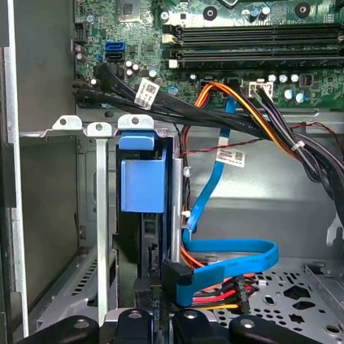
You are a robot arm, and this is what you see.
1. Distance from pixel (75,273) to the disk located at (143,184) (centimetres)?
approximately 13.6 centimetres
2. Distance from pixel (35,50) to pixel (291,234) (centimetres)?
approximately 27.6 centimetres
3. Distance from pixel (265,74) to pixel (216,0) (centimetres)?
approximately 7.6 centimetres
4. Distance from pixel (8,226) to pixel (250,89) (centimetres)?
approximately 20.6 centimetres
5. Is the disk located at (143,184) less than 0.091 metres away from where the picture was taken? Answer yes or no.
no
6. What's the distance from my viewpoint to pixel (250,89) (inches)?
approximately 10.5 inches
